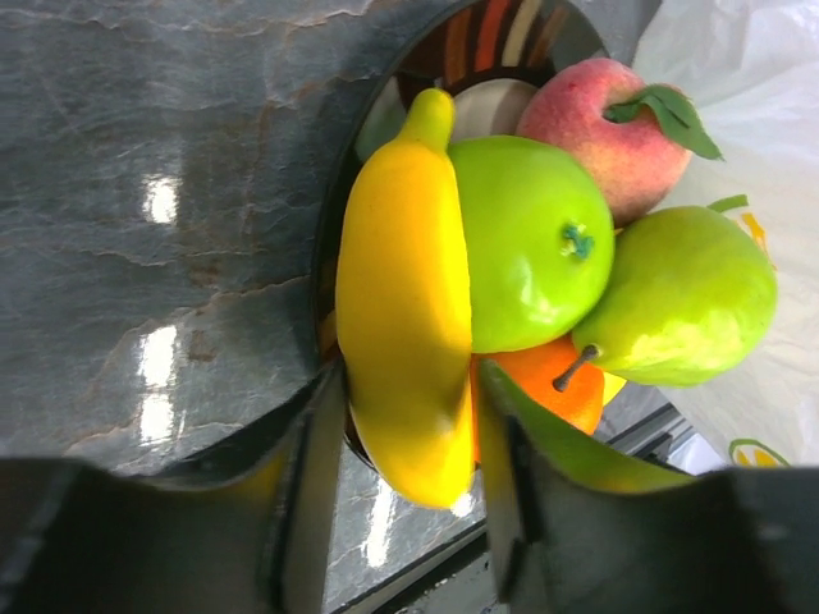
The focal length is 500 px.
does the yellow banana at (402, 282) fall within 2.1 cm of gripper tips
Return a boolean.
false

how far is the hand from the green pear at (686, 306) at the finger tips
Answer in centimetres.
9.9 cm

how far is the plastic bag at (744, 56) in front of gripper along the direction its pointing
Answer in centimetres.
18.6 cm

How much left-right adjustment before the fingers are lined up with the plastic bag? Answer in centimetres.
right by 17.4 cm

